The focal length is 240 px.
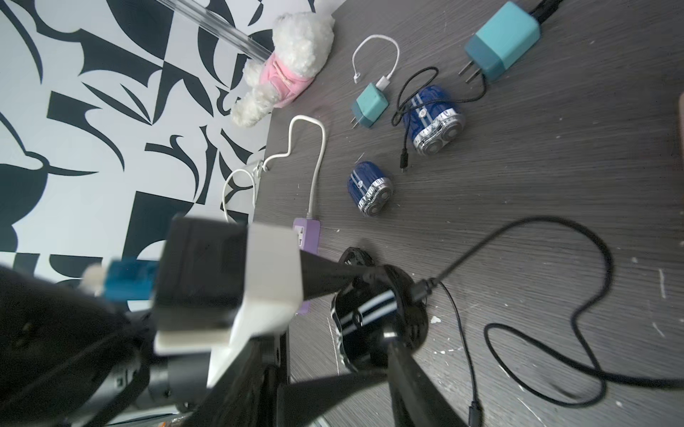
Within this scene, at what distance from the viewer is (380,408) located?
0.291 metres

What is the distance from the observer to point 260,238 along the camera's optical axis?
0.289 ft

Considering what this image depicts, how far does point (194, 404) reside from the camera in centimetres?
15.4

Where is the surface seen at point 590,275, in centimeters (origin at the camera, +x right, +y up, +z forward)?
(18.9, -4.1, 17.3)

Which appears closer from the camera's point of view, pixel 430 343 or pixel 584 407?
pixel 584 407

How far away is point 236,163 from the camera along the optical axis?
76.0 cm

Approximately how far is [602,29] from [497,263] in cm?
19.0

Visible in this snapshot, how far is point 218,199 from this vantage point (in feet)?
2.407

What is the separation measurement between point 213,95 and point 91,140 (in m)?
0.310

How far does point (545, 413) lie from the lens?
0.180 m

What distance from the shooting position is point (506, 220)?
0.219 meters

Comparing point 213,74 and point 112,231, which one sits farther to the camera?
point 213,74

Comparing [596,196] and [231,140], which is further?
[231,140]

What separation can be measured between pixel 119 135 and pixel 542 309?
0.834m

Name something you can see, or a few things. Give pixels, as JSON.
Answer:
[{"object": "plug", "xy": [421, 291]}]

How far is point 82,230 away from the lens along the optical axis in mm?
558

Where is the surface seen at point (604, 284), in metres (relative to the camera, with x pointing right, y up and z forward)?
(0.192, -0.045, 0.167)

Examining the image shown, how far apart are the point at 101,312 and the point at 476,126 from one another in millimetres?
332
